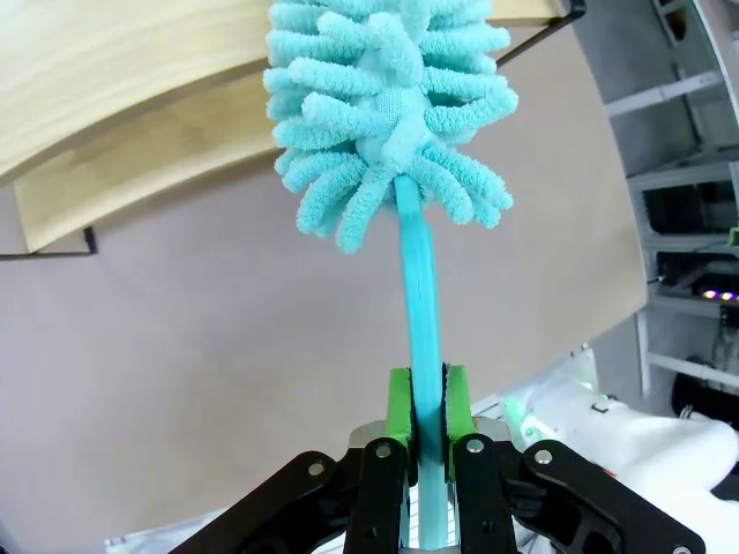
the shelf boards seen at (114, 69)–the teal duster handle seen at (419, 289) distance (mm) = 150
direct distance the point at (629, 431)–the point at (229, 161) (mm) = 673
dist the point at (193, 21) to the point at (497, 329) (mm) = 537
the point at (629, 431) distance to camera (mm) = 555
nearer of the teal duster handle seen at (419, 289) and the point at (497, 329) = teal duster handle seen at (419, 289)
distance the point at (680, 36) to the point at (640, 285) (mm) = 2580
